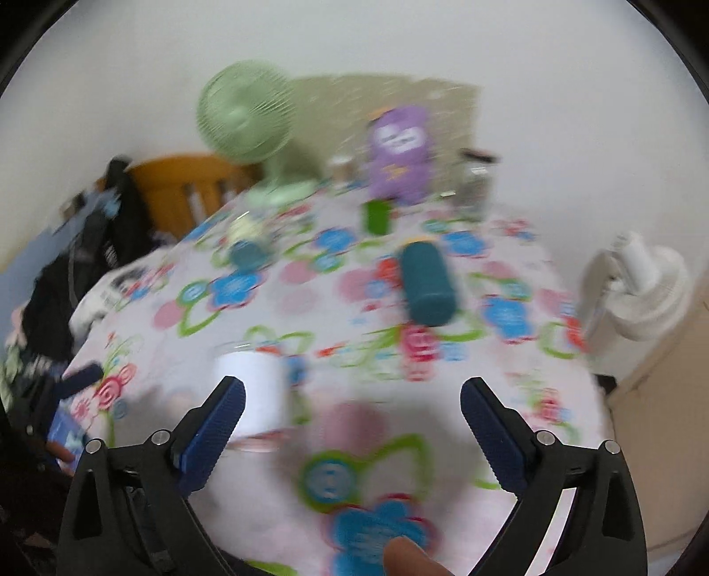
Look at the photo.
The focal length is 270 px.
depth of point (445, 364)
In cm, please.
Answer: 26.3 cm
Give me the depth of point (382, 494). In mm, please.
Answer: 175 mm
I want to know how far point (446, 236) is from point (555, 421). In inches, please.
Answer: 13.6 in
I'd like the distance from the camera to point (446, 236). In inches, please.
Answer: 17.7 in
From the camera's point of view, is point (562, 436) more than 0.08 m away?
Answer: Yes
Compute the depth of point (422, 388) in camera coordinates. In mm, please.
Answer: 245 mm
